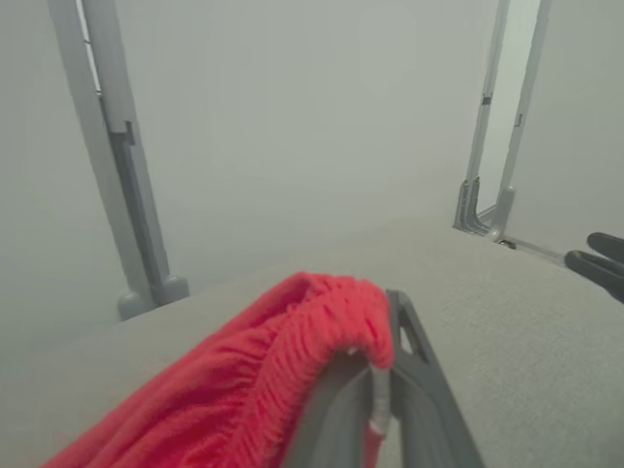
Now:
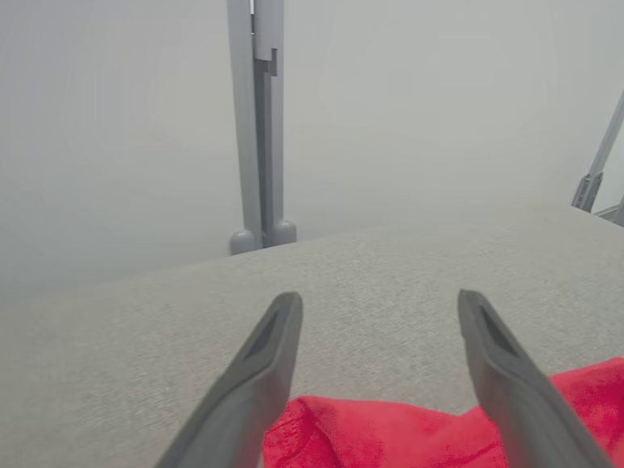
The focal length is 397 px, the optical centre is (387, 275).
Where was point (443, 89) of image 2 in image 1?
[307, 130]
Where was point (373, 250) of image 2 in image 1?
[239, 302]
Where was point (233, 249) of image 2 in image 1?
[121, 313]
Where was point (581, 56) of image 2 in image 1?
[434, 81]
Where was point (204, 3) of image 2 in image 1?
[46, 91]
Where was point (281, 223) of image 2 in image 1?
[169, 278]
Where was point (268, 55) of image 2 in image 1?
[123, 128]
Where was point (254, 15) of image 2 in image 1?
[100, 93]
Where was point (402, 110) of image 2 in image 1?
[272, 155]
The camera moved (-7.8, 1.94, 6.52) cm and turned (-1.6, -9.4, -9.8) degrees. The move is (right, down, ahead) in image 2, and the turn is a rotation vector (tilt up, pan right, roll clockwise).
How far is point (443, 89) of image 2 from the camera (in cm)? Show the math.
Same point in image 1: (307, 130)
Lens distortion: small
Without the rotation = (307, 130) rotated by (1.6, 9.4, 9.8) degrees = (399, 114)
Parallax in x = 399 - 443 = -44 px
Pixels from centre = 399 - 387 = 12 px
Depth = (focal length · move right - pixels from centre · move ahead) / parallax = (397 · (-7.8) - 12 · 6.52) / (-44) = (-3096.6 - 78.24) / (-44) = -3174.84 / (-44) = 72.2 cm
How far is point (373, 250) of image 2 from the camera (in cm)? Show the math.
Same point in image 1: (239, 302)
Lens distortion: small
Without the rotation = (239, 302) rotated by (1.6, 9.4, 9.8) degrees = (308, 271)
Parallax in x = 308 - 373 = -65 px
Pixels from centre = 308 - 387 = -79 px
Depth = (focal length · move right - pixels from centre · move ahead) / parallax = (397 · (-7.8) - (-79) · 6.52) / (-65) = (-3096.6 - (-515.08)) / (-65) = -2581.52 / (-65) = 39.7 cm
